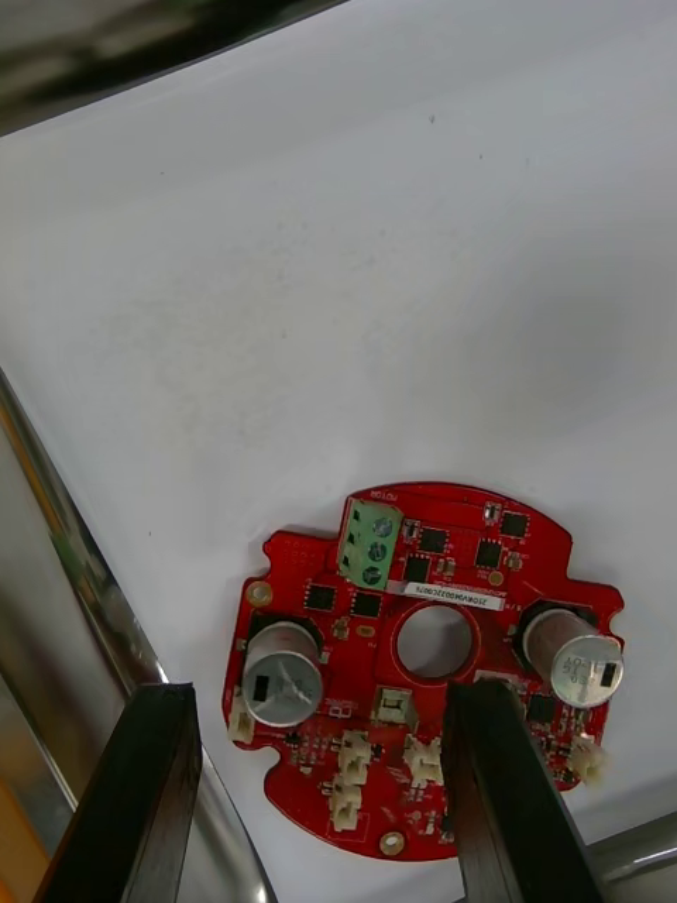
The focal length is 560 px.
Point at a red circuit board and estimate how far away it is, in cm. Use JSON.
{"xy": [422, 683], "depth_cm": 12.8}
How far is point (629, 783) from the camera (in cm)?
15.0
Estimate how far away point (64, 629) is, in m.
0.126
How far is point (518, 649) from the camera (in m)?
0.128
